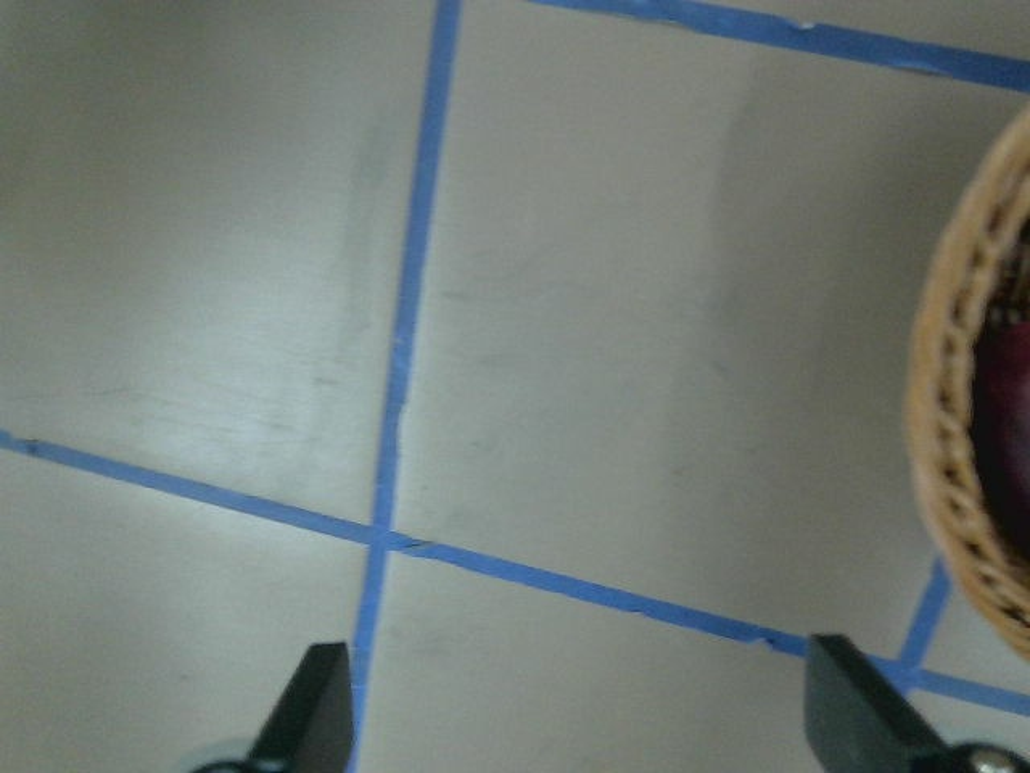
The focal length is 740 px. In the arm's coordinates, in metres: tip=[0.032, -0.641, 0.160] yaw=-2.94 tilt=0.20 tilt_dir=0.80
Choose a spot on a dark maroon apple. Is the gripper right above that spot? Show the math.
Dark maroon apple: pixel (1003, 350)
Where the gripper would land: (610, 447)
Error right in the picture ≈ 0.124 m
Error up in the picture ≈ 0.051 m
Picture right, in the arm's axes = (cos(yaw), sin(yaw)) = (cos(-2.94), sin(-2.94)) = (-0.980, -0.200)
Picture up, in the arm's axes = (-sin(yaw), cos(yaw)) = (0.200, -0.980)
Move = error right * picture right + error up * picture up = 0.124 * (-0.980, -0.200) + 0.051 * (0.200, -0.980) = (-0.111, -0.075) m
Goal = tip + move = (0.032, -0.641) + (-0.111, -0.075) = (-0.079, -0.716) m
Distance to move = sqrt((-0.111)^2 + (-0.075)^2) = 0.134 m
Lined up (within 0.02 m)? 0.134 >= 0.02, so no
